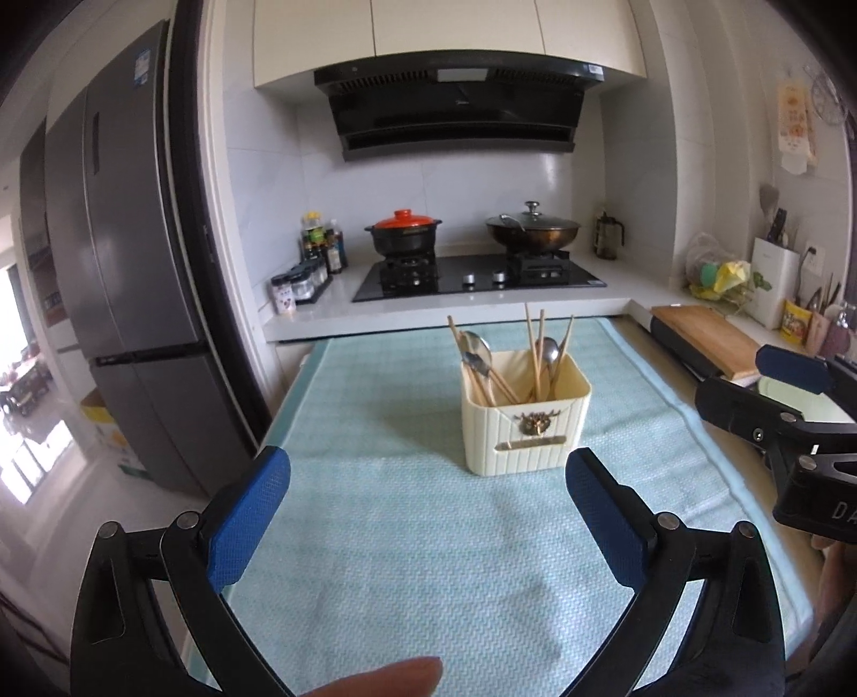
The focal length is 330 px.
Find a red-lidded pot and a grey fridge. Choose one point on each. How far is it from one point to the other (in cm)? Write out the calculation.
Red-lidded pot: pixel (406, 233), depth ~ 96.0 cm
Grey fridge: pixel (186, 436), depth ~ 99.5 cm
Difference across the image ~ 109.4 cm
Depth difference = 99.5 - 96.0 = 3.5 cm
Distance = sqrt(difference across the image**2 + depth difference**2) = sqrt(109.4**2 + 3.5**2) = 109.5 cm
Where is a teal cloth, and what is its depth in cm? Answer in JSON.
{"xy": [391, 553], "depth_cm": 34.6}
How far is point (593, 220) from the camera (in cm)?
123.3
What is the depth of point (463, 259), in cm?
121.3
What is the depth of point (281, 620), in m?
0.26
